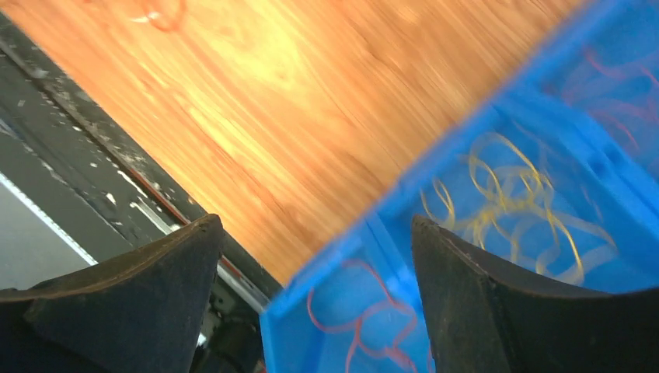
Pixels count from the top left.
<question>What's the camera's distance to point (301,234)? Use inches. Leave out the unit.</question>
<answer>14.7</answer>
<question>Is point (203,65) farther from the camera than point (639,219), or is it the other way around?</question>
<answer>point (203,65)</answer>
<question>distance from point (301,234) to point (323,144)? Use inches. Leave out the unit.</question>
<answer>4.1</answer>
